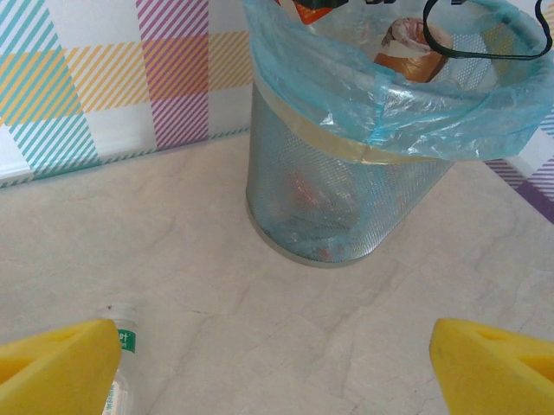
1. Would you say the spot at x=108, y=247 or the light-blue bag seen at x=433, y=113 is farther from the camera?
the spot at x=108, y=247
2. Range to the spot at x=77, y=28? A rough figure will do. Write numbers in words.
thirty-seven centimetres
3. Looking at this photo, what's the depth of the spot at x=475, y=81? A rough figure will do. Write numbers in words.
thirty-six centimetres
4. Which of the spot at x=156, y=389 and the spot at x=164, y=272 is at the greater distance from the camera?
the spot at x=164, y=272
